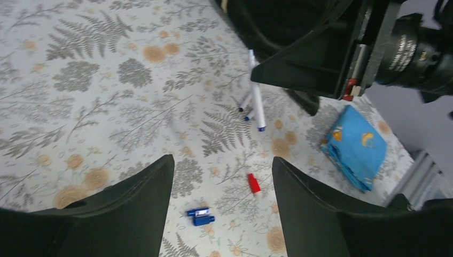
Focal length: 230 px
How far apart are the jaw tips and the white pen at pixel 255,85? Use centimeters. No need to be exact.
11
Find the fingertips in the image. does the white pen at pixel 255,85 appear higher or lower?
higher
